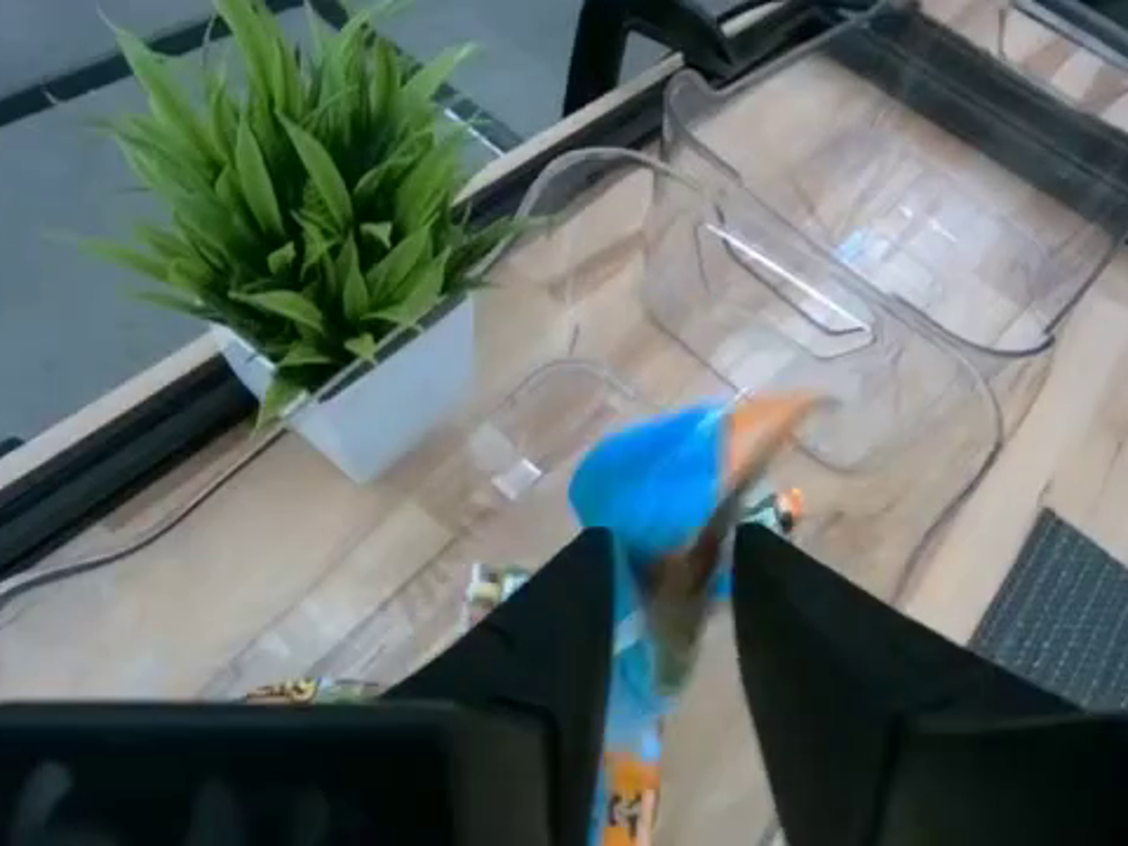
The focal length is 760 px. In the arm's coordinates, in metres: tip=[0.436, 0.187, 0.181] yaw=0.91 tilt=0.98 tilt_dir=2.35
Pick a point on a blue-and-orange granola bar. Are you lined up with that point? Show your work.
Blue-and-orange granola bar: at (670, 489)
Spot straight below the gripper: (540, 795)
Offset right in the picture ~ -0.001 m
Offset up in the picture ~ 0.012 m
Picture right, in the arm's axes = (cos(yaw), sin(yaw)) = (cos(0.91), sin(0.91)) = (0.614, 0.790)
Picture up, in the arm's axes = (-sin(yaw), cos(yaw)) = (-0.790, 0.614)
Move = offset right * picture right + offset up * picture up = -0.001 * (0.614, 0.790) + 0.012 * (-0.790, 0.614) = (-0.010, 0.007) m
Goal = tip + move = (0.436, 0.187) + (-0.010, 0.007) = (0.426, 0.194) m
Length of the move = sqrt((-0.010)**2 + 0.007**2) = 0.012 m
Lined up (within 0.02 m)? 0.012 < 0.02, so yes
